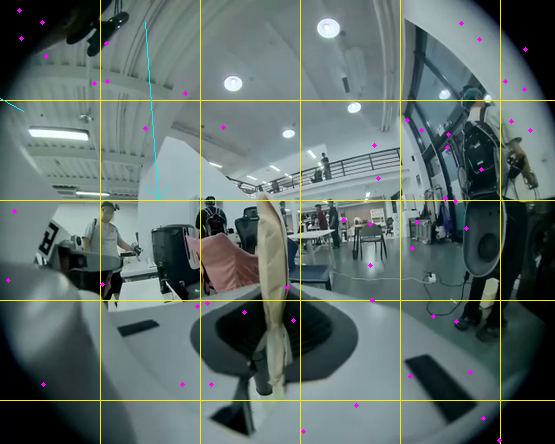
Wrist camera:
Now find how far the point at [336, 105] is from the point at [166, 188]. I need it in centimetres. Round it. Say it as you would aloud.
six hundred forty-eight centimetres
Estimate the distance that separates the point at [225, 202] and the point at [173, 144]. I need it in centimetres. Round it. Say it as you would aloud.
two hundred thirty-three centimetres
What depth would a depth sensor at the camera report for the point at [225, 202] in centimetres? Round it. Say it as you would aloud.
four hundred ten centimetres
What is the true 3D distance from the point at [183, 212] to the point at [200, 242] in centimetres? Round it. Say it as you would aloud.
two hundred fifty centimetres
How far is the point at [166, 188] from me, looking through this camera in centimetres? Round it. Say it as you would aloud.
two hundred forty-three centimetres
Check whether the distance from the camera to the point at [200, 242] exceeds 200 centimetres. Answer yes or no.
no
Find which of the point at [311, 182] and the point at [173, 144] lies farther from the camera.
the point at [311, 182]
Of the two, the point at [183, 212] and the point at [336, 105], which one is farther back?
the point at [336, 105]
